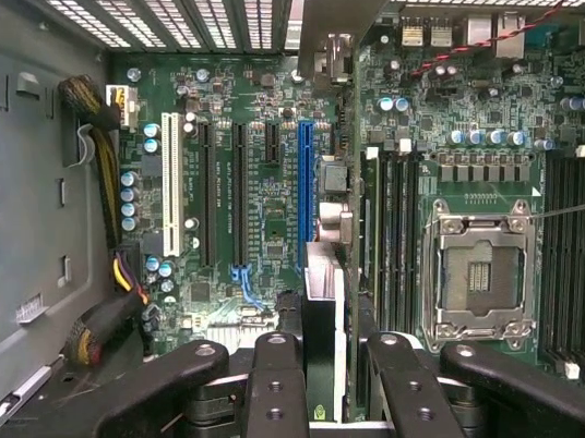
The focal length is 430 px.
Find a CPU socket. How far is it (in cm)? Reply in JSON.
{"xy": [478, 275], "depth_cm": 28.1}
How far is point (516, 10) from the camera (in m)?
0.241
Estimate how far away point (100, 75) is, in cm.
25.2
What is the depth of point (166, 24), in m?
0.207
